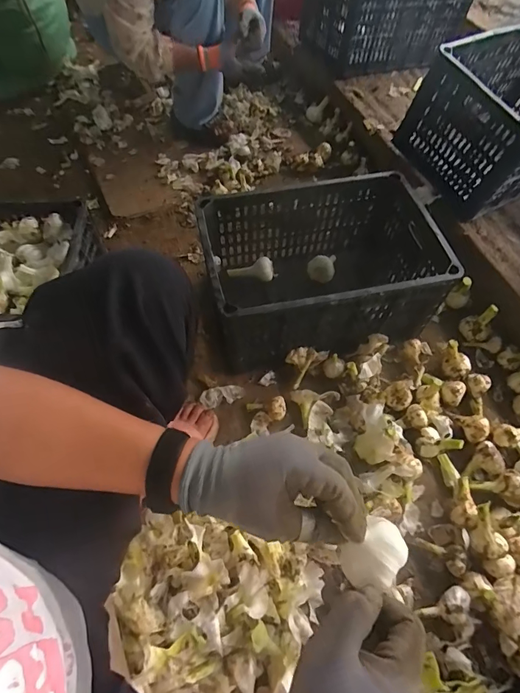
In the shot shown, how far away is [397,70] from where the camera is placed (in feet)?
4.695

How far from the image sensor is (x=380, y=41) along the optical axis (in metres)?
1.348

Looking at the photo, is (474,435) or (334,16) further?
(334,16)

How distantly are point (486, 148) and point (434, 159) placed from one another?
0.512 feet

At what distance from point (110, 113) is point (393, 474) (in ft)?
5.091

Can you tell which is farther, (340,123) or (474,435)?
(340,123)

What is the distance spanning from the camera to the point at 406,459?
2.311ft

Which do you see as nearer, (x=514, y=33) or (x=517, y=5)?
(x=514, y=33)

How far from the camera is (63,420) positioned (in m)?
0.304

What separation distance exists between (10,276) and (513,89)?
1.435 metres

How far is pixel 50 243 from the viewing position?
2.489ft

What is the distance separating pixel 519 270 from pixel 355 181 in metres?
0.438

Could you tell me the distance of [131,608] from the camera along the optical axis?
531mm

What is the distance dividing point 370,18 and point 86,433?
5.325ft

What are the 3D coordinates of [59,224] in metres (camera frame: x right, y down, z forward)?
(-0.403, -0.245, 0.762)

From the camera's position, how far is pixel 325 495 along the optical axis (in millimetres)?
283

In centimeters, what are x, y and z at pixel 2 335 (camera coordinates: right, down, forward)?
(-26.5, -1.2, 39.0)

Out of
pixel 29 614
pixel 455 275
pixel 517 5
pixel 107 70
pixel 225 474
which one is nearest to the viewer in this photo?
pixel 29 614

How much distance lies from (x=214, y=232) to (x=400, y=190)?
0.430 meters

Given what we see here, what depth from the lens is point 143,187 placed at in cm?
118.9

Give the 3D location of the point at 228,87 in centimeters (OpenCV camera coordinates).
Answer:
(-12.1, -97.9, 143.4)

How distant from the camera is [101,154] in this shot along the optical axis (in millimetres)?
1327

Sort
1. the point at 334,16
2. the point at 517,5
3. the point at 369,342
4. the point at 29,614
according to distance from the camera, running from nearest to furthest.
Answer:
the point at 29,614
the point at 369,342
the point at 334,16
the point at 517,5
